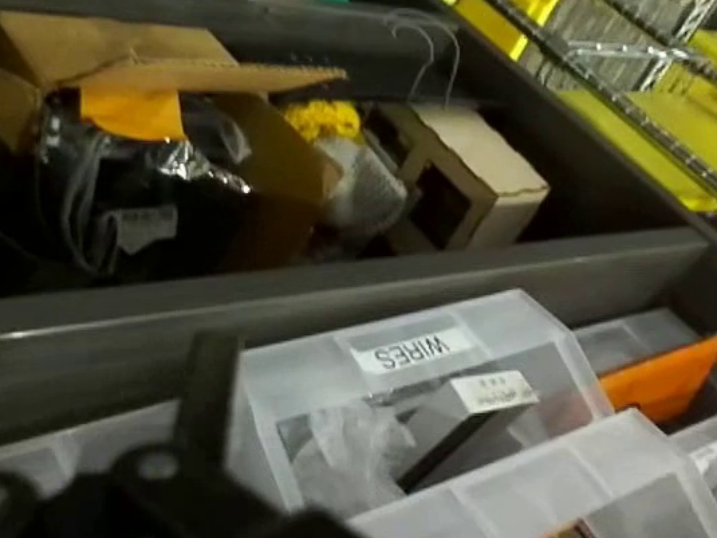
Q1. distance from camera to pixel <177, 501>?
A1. 10.8 cm, roughly.

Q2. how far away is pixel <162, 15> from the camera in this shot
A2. About 89.9 cm.

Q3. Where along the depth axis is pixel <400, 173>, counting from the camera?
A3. Looks like 108.7 cm.

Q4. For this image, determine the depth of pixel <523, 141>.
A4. It's 112.7 cm away.

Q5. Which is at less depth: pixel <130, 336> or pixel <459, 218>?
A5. Pixel <130, 336> sits closer.

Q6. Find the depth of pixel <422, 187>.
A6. That's 107.9 cm.

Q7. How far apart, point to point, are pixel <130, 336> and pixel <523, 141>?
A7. I'd say 70.3 cm.

